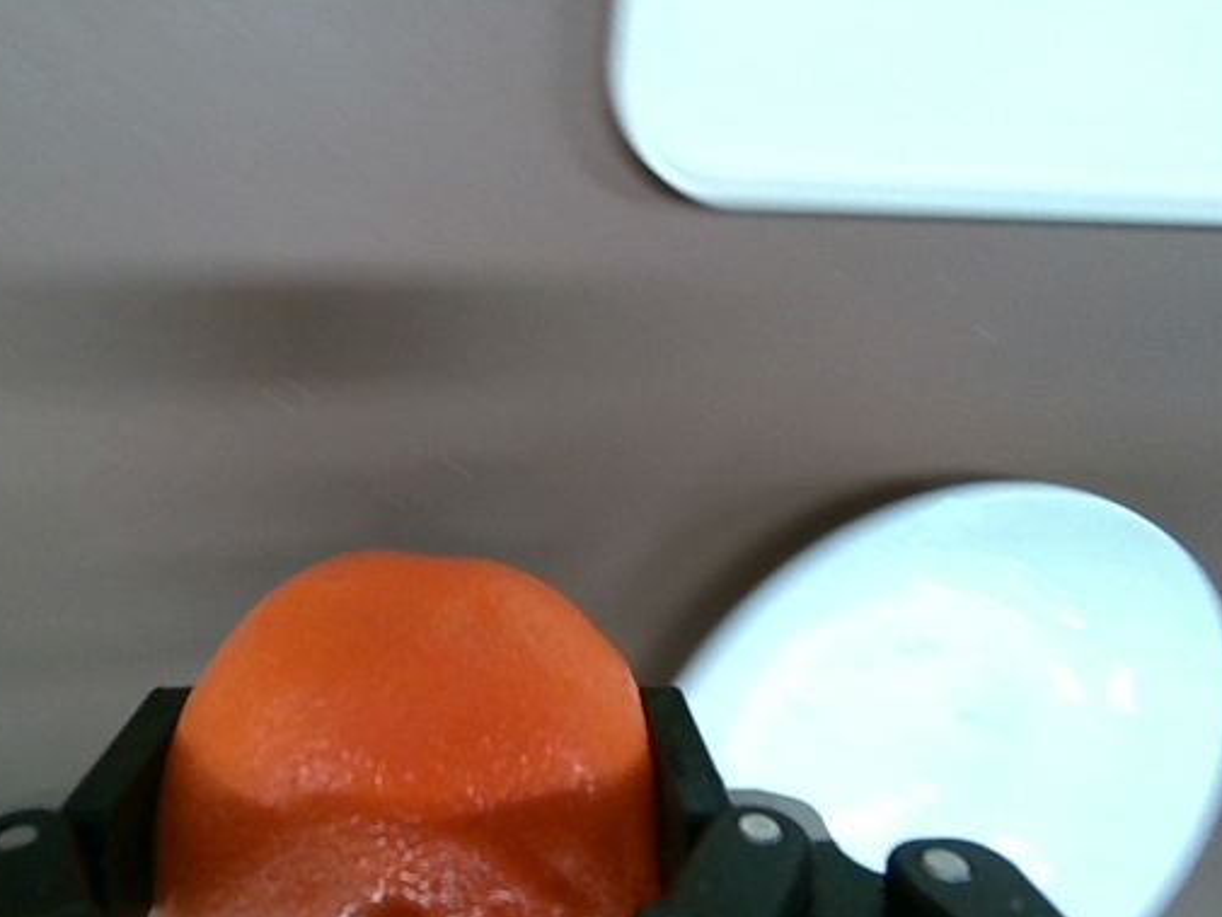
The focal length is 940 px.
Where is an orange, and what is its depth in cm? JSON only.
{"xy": [410, 756], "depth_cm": 11.7}
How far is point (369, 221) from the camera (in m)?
0.257
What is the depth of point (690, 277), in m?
0.282
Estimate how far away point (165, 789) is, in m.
0.133
